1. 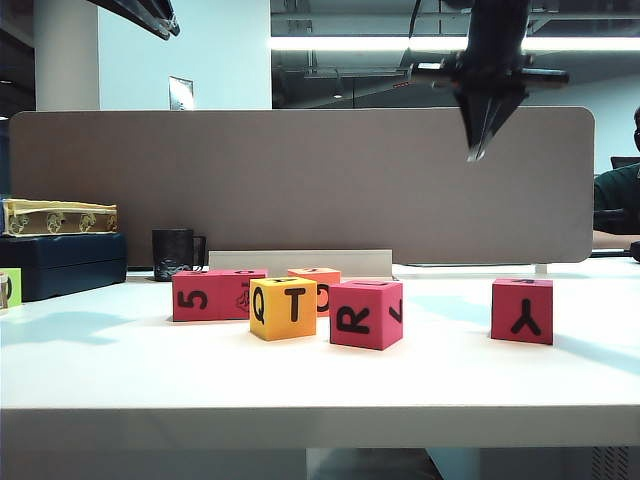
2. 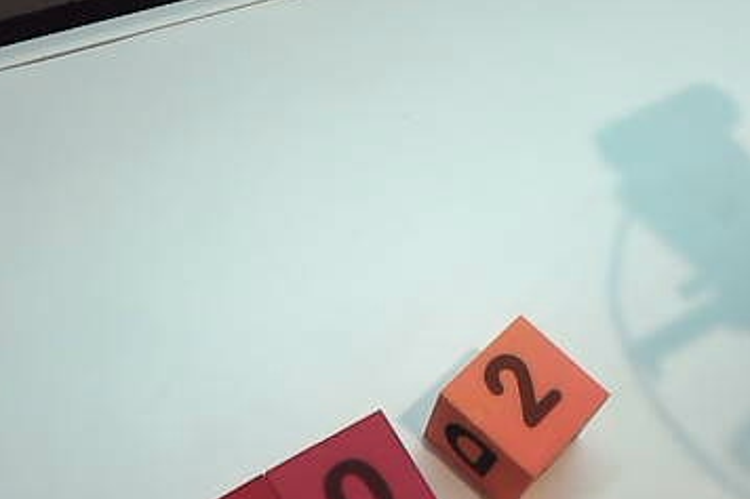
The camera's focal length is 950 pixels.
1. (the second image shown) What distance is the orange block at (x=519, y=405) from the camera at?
0.382 m
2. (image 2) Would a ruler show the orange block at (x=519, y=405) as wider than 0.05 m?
yes
